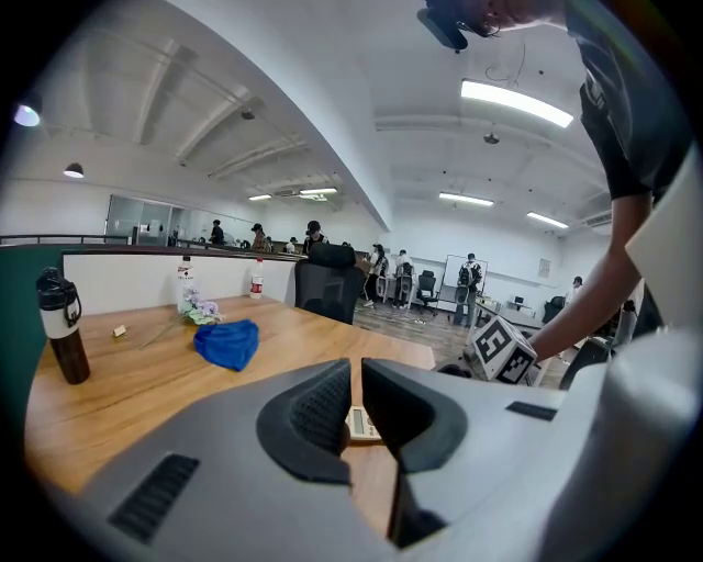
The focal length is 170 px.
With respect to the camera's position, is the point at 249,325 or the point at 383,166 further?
the point at 383,166

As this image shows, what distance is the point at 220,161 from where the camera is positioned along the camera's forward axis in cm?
341.1

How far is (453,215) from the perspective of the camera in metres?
4.136

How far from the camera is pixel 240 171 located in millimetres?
3944

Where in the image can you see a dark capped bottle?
(63, 327)

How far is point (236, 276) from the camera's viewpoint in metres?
0.800

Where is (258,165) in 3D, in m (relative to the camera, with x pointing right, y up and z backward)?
(-2.525, 3.112, -3.647)

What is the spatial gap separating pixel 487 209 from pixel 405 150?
295.4 cm

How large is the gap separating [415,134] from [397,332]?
11.480 feet

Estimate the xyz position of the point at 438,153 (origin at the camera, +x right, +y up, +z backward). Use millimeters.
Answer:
(1697, 2431, -2511)

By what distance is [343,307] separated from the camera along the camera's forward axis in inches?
46.82

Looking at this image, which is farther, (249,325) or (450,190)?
(450,190)

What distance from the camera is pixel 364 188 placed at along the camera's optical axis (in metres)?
2.359

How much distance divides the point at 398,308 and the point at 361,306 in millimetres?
1060

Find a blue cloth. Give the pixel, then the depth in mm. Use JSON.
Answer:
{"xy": [227, 343], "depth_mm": 384}

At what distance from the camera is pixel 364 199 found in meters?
2.699

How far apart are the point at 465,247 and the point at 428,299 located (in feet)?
6.042

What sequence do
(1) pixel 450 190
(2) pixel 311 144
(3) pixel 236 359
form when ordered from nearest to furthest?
(3) pixel 236 359, (2) pixel 311 144, (1) pixel 450 190

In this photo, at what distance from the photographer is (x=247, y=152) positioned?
3.121 m
